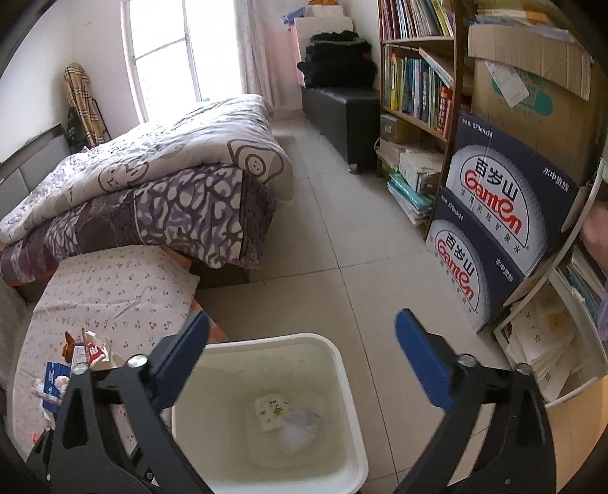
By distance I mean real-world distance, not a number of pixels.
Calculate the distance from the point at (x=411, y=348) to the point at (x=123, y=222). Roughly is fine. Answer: 24 inches
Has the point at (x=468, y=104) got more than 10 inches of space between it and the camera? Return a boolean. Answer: true
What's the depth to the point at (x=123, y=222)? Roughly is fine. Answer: 18 inches
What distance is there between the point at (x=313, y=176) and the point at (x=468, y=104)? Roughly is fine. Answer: 32 inches
